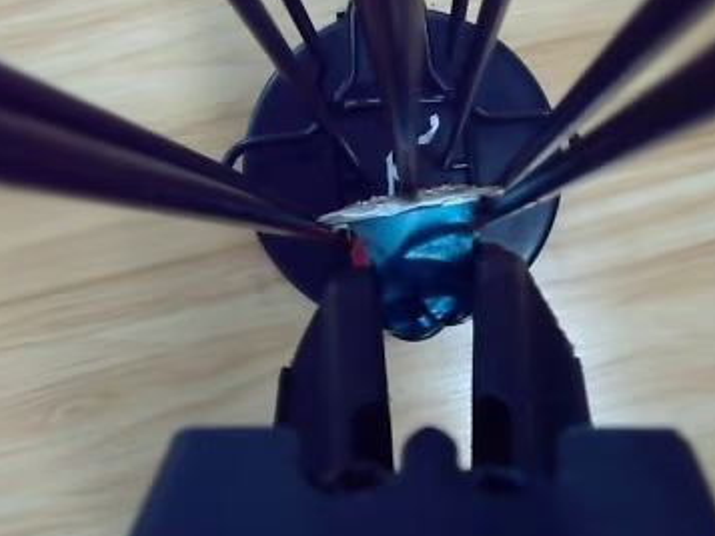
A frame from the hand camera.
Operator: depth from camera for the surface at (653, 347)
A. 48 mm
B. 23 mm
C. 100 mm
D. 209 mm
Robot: D
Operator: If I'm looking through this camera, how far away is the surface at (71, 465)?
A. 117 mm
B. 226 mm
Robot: B
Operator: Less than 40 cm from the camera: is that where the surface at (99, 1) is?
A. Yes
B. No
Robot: A
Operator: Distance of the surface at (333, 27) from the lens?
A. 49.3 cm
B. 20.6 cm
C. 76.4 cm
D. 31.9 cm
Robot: B
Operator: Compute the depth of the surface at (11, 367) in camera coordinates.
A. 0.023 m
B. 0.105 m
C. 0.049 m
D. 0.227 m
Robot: D
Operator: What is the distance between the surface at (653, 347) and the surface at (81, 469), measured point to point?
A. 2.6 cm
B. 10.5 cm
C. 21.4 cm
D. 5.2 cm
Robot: C
